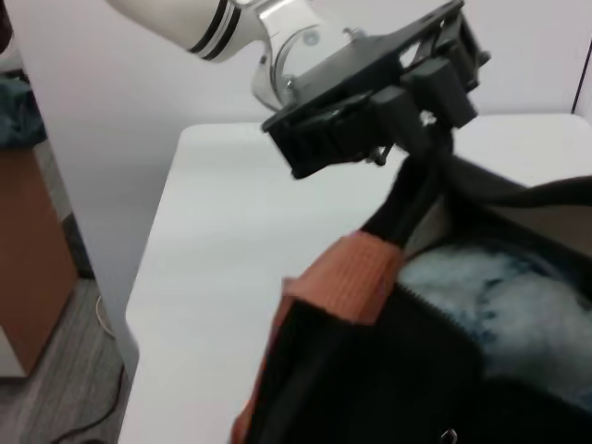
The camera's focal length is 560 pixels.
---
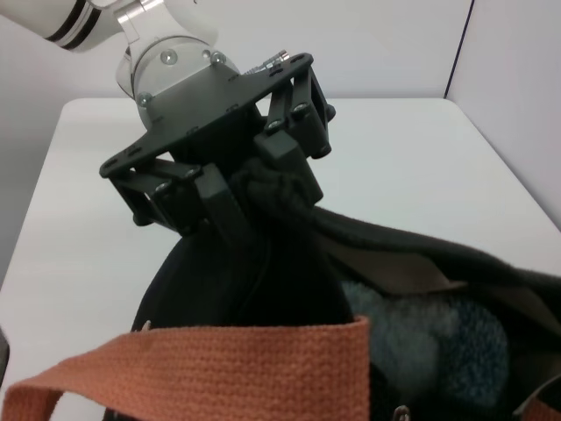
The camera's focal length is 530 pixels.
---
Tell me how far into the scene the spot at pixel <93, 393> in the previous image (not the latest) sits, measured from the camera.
The depth of the spot at pixel <93, 393> in the previous image (not the latest) is 4.7 feet.
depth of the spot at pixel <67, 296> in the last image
Measured from the camera, the spot at pixel <67, 296> in the last image is 1.6 feet away.
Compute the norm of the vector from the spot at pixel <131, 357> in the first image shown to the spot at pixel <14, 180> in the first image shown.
The distance of the spot at pixel <131, 357> in the first image shown from the spot at pixel <14, 180> in the first image shown is about 1.7 feet.
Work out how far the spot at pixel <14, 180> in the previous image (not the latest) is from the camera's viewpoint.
The estimated depth of the spot at pixel <14, 180> in the previous image (not the latest) from the camera is 4.4 feet.
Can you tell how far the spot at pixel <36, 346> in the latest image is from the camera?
The camera is separated from the spot at pixel <36, 346> in the latest image by 1.4 feet.
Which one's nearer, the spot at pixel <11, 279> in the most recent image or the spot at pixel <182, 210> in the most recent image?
Checking the spot at pixel <11, 279> in the most recent image against the spot at pixel <182, 210> in the most recent image, the one with less depth is the spot at pixel <182, 210> in the most recent image.
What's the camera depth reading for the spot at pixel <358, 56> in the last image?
The estimated depth of the spot at pixel <358, 56> in the last image from the camera is 2.6 feet.
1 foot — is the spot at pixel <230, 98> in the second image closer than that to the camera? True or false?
True.
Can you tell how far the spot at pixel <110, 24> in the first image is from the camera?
Measured from the camera, the spot at pixel <110, 24> in the first image is 2.5 feet away.
